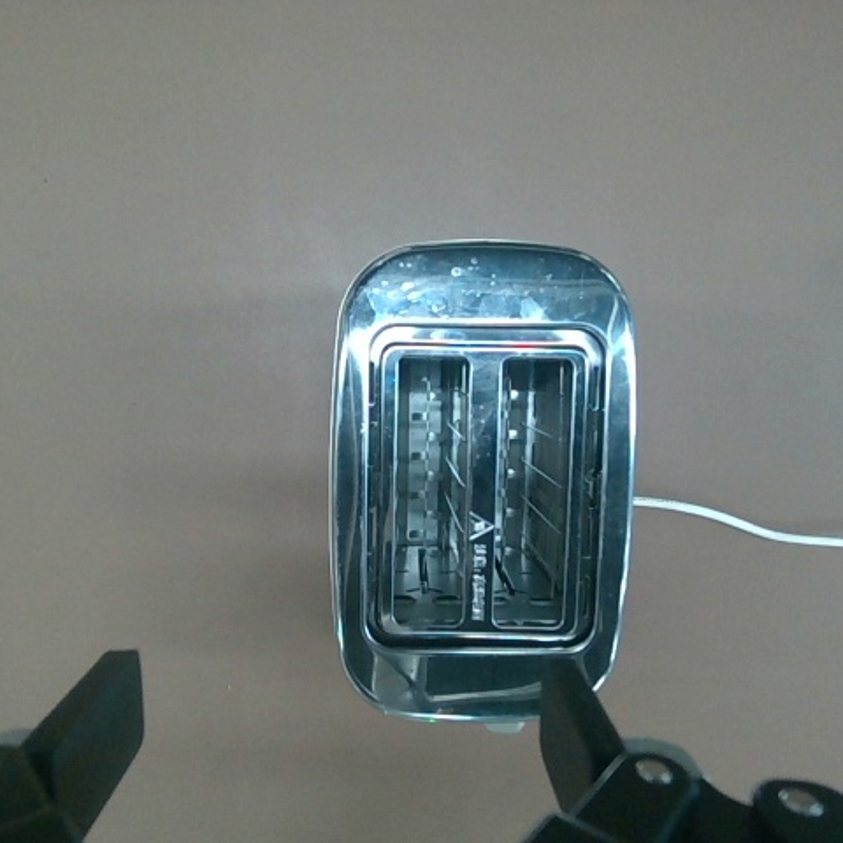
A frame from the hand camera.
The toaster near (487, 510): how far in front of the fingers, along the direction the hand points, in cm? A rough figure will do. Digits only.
19

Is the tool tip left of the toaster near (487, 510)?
Yes.

